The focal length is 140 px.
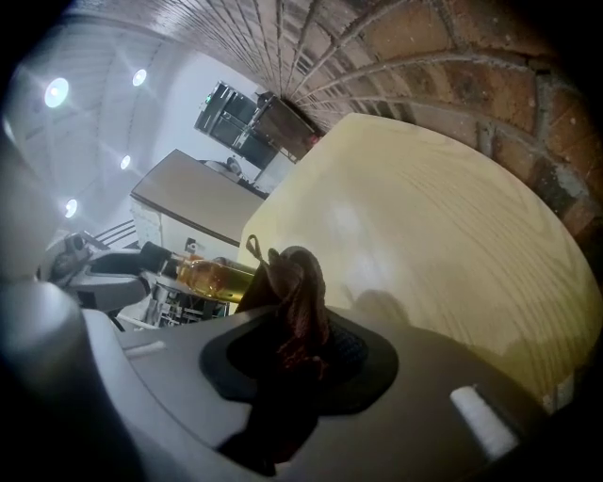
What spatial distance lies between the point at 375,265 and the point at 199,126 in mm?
6058

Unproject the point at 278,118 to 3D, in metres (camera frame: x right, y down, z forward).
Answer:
(-0.271, -1.330, 1.333)

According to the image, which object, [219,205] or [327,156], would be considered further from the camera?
[219,205]

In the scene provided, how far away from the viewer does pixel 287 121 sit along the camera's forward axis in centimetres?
138.8

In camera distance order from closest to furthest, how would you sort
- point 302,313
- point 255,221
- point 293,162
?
point 302,313 → point 255,221 → point 293,162

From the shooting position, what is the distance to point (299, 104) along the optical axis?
1.053 m

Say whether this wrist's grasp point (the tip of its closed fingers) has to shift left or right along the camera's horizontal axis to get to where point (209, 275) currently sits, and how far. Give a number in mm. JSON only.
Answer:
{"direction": "left", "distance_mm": 107}

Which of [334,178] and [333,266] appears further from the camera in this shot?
[334,178]

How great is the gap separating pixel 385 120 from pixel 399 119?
0.105 ft

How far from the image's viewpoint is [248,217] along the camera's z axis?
6.112 feet

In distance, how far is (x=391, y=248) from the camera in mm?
135

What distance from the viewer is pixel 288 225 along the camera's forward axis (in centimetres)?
31.7

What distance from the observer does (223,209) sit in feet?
5.353

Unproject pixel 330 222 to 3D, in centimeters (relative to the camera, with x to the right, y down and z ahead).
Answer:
(4.4, -2.0, 22.1)

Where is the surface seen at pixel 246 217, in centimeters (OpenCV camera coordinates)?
(-75.3, -23.5, 183.6)

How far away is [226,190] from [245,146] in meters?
3.550

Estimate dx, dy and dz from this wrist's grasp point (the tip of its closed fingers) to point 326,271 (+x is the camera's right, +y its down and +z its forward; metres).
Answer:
(0.040, -0.004, 0.081)

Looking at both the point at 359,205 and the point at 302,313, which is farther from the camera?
the point at 359,205

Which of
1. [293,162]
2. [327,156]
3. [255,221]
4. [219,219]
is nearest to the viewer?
[327,156]

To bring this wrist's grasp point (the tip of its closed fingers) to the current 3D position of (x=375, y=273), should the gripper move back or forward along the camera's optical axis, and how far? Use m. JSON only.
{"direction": "forward", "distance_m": 0.031}

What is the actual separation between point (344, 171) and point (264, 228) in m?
0.281

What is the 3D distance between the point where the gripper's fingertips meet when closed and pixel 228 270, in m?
0.106

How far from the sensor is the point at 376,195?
0.175 m

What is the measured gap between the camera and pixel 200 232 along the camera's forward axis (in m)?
1.370

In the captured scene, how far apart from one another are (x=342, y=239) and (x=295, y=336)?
143 mm

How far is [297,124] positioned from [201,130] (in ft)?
14.856

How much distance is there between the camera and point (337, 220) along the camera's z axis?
211mm
